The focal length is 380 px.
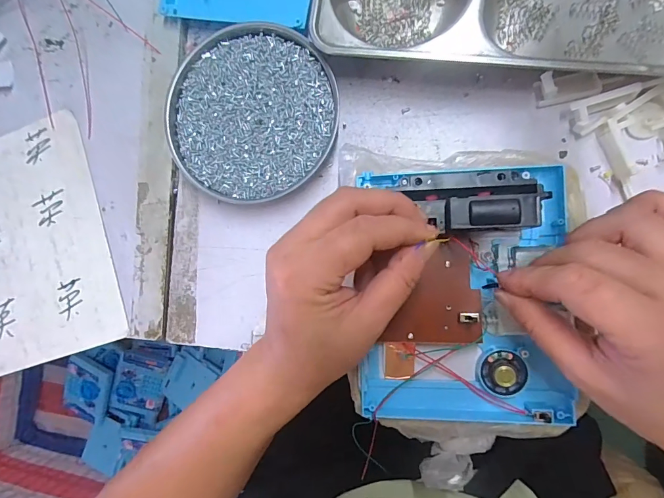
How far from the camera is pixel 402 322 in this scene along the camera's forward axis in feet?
0.842

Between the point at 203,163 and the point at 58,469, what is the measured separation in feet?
3.788

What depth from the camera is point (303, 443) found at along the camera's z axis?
361 millimetres

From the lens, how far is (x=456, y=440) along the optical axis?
0.265 metres

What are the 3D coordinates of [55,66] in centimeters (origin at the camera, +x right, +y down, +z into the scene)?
(-24.9, -16.4, 34.3)

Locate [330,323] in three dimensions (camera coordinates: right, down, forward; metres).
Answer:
(-0.001, 0.038, 0.193)

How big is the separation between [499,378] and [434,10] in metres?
0.270

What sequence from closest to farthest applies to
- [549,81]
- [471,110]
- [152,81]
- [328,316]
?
[328,316] < [549,81] < [471,110] < [152,81]

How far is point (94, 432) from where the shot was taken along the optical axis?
0.979 meters

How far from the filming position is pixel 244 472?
0.249m

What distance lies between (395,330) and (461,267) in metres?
0.061

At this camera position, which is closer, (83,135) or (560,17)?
(560,17)

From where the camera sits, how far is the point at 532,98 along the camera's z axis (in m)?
0.280

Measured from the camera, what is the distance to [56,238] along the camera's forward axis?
1.120ft

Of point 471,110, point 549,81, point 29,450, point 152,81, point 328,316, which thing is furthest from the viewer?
point 29,450

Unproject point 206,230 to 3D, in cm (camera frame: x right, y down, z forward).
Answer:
(-10.7, -1.6, 32.3)

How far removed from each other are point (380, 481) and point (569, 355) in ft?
0.698

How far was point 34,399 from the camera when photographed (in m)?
1.094

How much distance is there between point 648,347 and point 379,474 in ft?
0.819

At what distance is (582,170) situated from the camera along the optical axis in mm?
275

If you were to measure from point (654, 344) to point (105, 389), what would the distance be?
1.118 metres

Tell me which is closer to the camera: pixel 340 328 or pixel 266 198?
pixel 340 328
